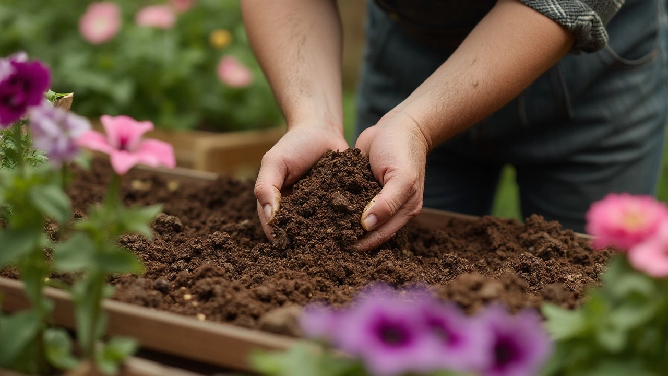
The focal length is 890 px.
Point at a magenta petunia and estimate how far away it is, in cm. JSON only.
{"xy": [128, 144], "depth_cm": 69.6}
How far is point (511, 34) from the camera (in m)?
0.96
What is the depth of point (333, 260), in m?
0.90
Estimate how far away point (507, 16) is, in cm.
96.2
